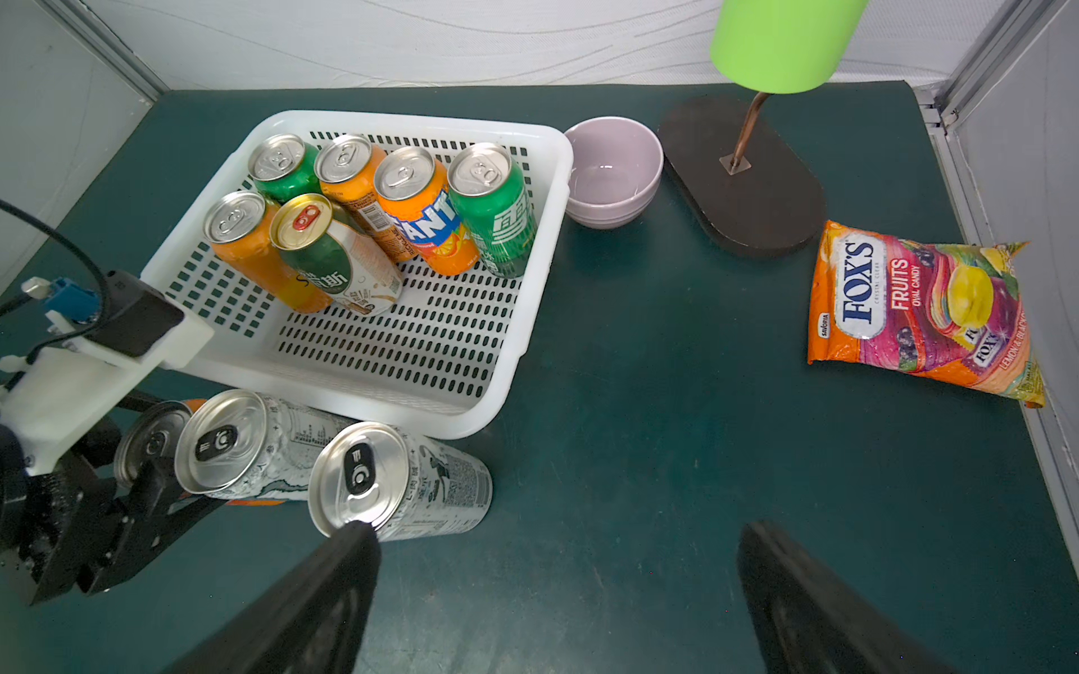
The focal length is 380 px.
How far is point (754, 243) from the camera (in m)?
0.373
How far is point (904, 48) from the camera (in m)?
0.426
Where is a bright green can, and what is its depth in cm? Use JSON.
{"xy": [489, 192], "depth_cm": 30.3}
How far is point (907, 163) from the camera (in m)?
0.416
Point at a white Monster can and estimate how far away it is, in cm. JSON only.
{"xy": [391, 478], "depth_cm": 19.5}
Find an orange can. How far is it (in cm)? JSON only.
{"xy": [410, 174], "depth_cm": 32.3}
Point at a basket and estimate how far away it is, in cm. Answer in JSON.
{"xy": [417, 366], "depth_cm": 37.8}
